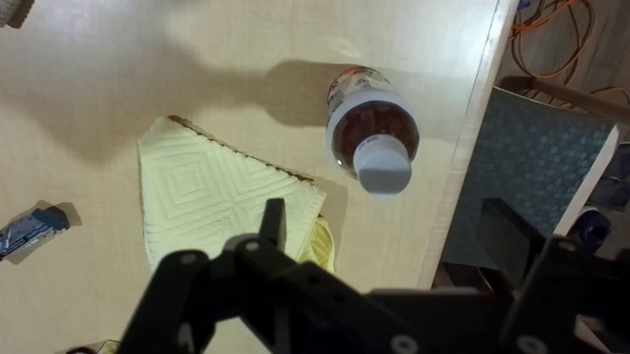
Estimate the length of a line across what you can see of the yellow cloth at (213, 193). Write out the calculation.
True size ≈ 19.7 cm
Endpoints: (141, 192), (327, 195)
Apparent size = √((327 - 141)² + (195 - 192)²) = 186 px
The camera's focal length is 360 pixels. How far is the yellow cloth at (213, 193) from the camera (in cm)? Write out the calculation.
Depth = focal length · true size / apparent size = 360 · 19.7 / 186 = 38.1 cm
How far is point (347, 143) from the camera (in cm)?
24.3
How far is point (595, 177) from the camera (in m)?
0.78
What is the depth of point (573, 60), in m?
1.11
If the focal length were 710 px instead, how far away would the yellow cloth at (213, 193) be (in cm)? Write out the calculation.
Depth = focal length · true size / apparent size = 710 · 19.7 / 186 = 75.2 cm
